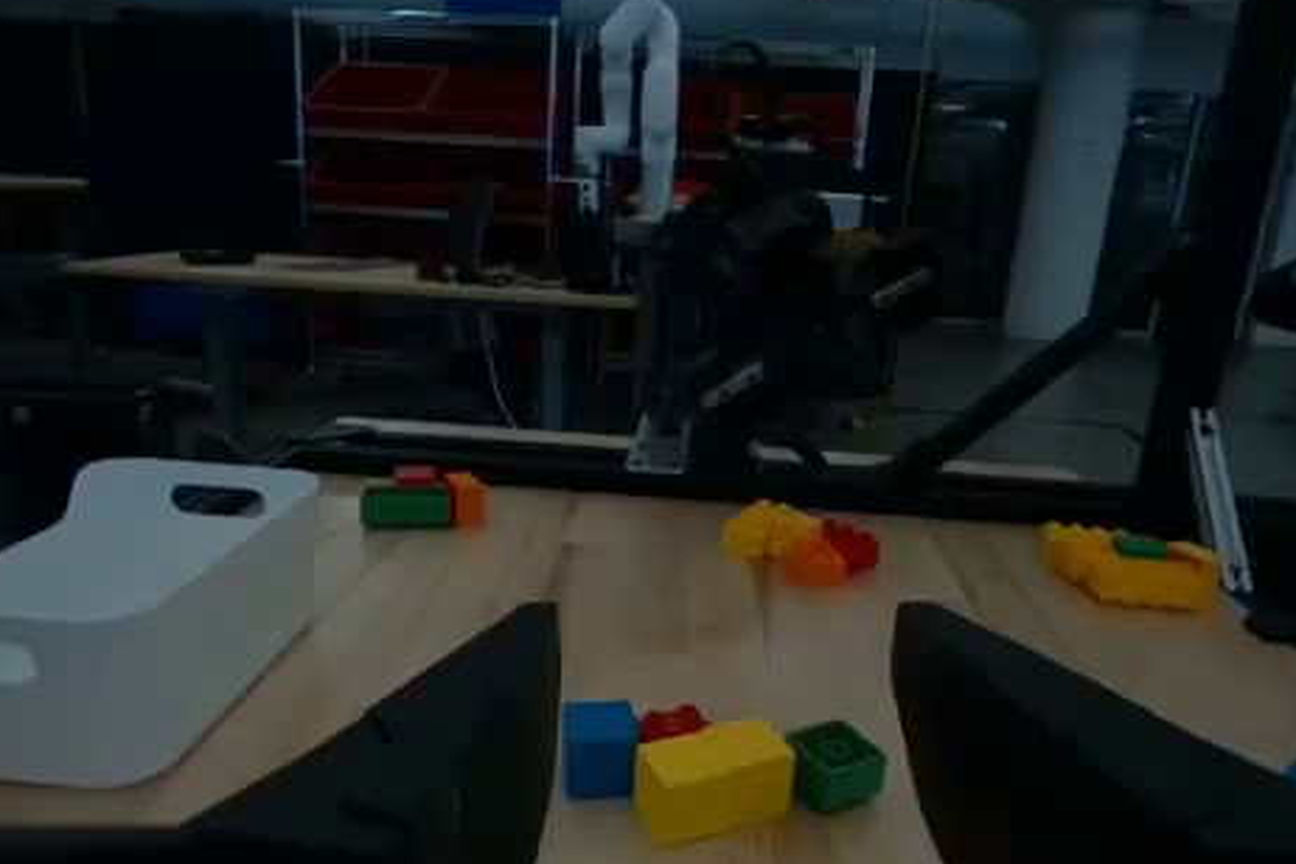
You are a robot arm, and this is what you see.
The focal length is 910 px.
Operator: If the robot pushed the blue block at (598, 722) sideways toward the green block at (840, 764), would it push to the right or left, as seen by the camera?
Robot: right
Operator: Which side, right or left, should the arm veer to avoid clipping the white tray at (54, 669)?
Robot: right
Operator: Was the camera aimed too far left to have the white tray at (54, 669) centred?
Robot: no
